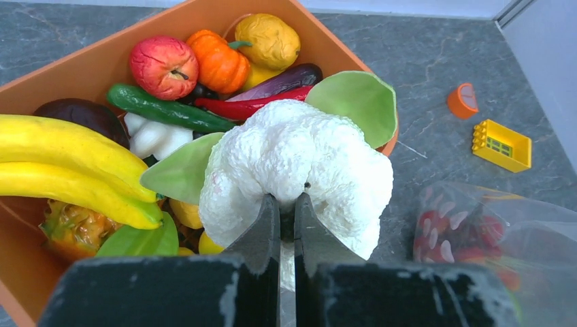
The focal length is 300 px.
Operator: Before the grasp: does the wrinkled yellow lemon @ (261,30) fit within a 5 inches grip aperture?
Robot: Yep.
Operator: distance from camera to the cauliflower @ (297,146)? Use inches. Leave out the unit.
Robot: 5.6
